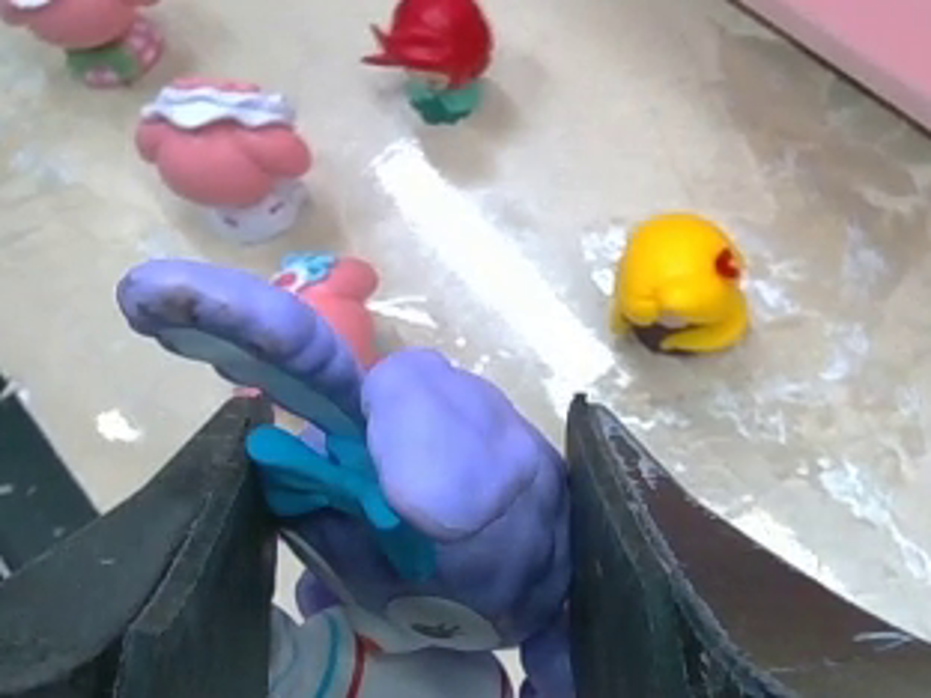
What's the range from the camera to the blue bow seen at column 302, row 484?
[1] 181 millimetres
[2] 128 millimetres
2

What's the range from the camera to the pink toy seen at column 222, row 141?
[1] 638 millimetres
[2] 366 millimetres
2

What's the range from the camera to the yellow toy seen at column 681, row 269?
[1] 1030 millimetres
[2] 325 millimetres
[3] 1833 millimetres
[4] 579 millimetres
2

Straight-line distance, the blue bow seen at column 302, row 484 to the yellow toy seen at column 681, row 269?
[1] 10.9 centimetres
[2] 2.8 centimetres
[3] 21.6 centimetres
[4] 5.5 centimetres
3

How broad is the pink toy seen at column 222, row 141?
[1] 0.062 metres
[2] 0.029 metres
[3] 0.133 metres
1

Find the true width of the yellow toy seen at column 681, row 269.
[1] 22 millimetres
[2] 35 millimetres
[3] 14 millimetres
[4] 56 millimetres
2

